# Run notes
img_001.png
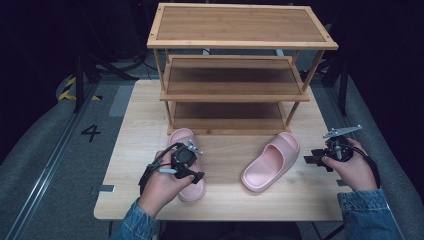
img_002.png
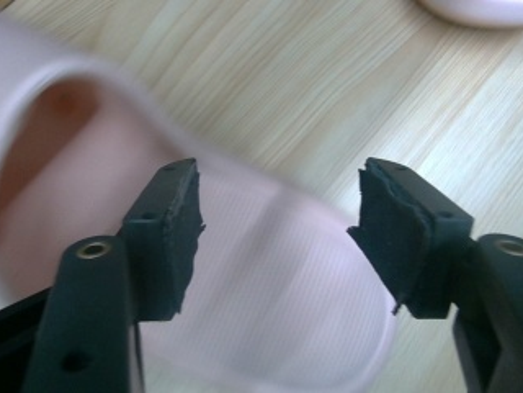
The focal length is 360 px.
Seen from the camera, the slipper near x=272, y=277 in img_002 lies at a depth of 7 inches.
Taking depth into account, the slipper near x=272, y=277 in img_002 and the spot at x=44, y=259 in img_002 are 4 inches apart.
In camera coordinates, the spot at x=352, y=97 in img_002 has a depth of 7 inches.
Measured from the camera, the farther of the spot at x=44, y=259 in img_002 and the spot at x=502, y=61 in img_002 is the spot at x=502, y=61 in img_002.
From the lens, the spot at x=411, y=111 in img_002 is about 7 inches away.
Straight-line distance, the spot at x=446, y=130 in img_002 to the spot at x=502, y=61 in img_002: 2 inches.
